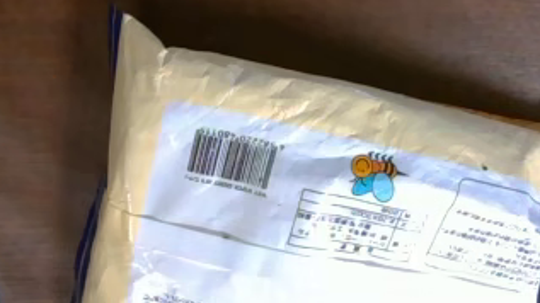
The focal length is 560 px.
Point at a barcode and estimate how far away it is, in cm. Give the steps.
Pixel: (234, 159)
Edges: (193, 148), (271, 166)
Span in pixels = √((271 - 193)² + (166 - 148)²) = 80 px
Physical span ≈ 2.4 cm
Depth = focal length × physical span / span in pixels = 560 × 2.4 / 80 = 16.8 cm
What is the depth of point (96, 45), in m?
0.189
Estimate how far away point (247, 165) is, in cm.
16.7
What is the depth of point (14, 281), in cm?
21.8
